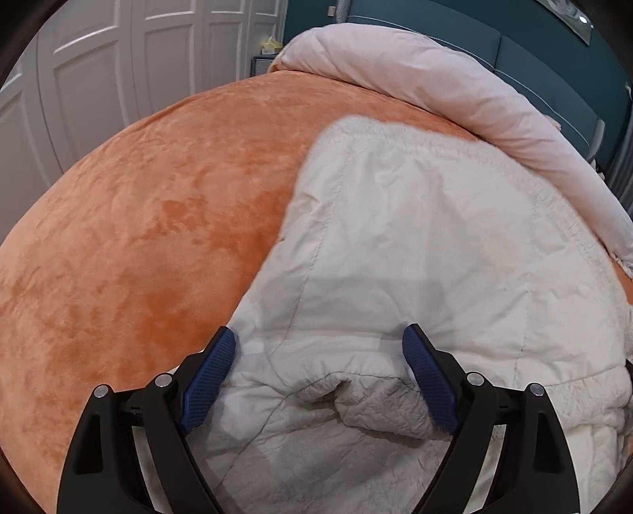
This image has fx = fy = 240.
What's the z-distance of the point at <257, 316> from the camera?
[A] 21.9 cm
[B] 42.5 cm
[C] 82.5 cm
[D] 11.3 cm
D
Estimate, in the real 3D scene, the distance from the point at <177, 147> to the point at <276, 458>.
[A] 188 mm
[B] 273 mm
B
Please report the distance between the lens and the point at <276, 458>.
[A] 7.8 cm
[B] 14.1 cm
A
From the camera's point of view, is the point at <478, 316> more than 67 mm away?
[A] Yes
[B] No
A
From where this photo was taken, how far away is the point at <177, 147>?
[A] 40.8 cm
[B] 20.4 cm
B
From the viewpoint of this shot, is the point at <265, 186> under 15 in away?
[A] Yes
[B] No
A
